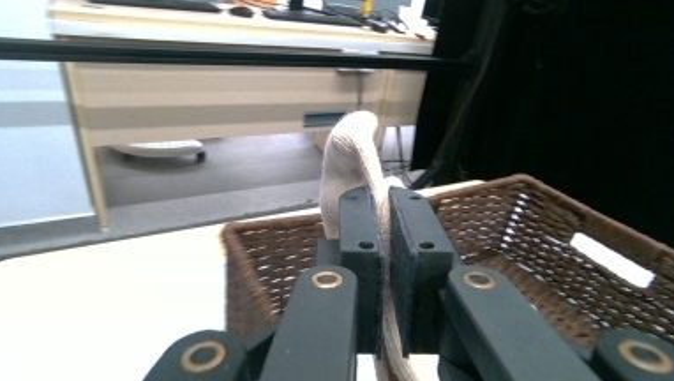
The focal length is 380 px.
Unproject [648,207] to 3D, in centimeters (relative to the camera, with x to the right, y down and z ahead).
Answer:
(94.4, 5.1, 114.4)

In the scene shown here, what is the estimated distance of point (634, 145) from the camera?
116.7 cm

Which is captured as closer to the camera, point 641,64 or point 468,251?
point 468,251

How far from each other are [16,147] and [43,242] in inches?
13.23

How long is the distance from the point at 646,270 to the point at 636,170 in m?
1.020

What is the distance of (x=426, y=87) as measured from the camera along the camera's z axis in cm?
160.8

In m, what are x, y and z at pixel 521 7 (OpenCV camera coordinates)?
(0.682, -0.676, 1.415)

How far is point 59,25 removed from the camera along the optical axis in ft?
3.600

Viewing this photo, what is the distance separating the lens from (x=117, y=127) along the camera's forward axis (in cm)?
130.3

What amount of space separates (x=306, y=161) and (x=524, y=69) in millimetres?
1160

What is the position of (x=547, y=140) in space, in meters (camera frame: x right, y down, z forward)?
(0.790, -0.188, 1.426)

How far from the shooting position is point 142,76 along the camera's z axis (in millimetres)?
1259

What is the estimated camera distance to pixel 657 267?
363 millimetres

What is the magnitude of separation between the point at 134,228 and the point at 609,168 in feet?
5.522

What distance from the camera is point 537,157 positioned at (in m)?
1.474

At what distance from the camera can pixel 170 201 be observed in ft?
5.318

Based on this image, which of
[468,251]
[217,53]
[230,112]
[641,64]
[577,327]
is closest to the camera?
[577,327]

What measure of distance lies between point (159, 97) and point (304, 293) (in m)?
1.429

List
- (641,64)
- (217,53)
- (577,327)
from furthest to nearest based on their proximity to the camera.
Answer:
(641,64) > (217,53) > (577,327)

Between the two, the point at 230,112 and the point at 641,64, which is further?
the point at 230,112

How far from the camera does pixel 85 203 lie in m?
1.356

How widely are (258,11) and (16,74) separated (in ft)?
2.927
